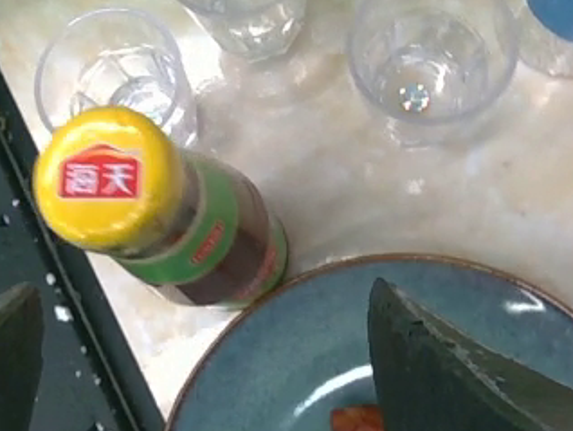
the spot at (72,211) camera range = 15.1 cm
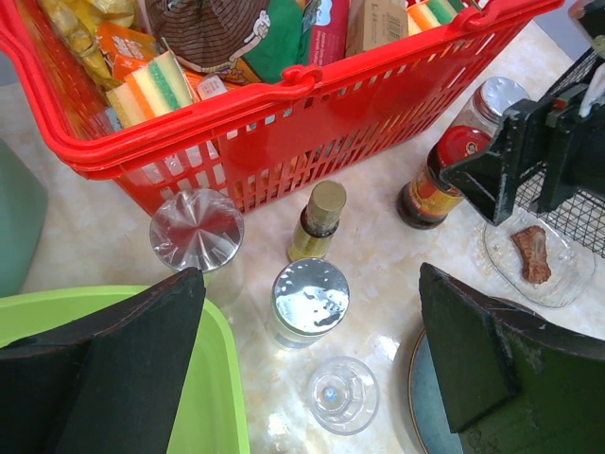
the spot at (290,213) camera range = 45.6 cm
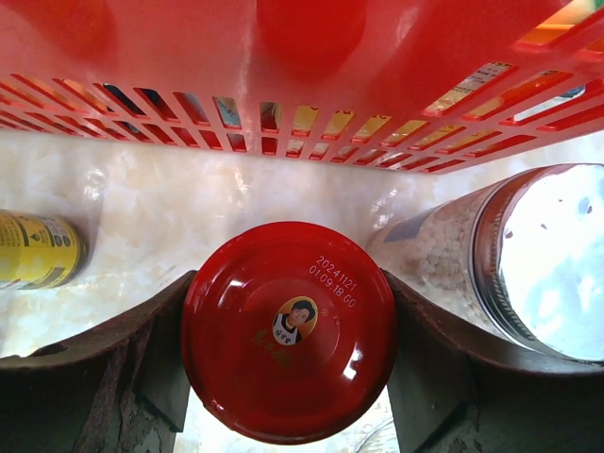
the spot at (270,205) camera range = 24.8 cm
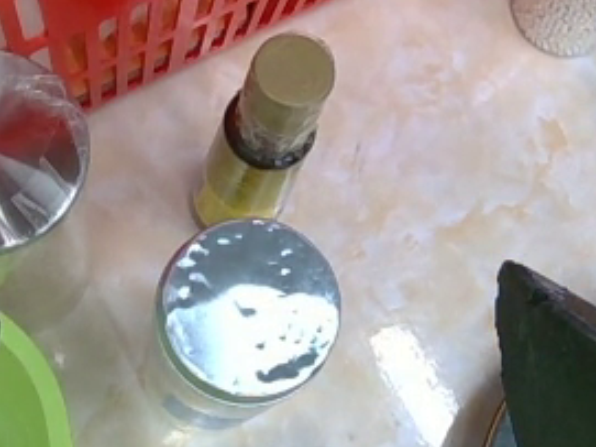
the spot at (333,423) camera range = 41.2 cm
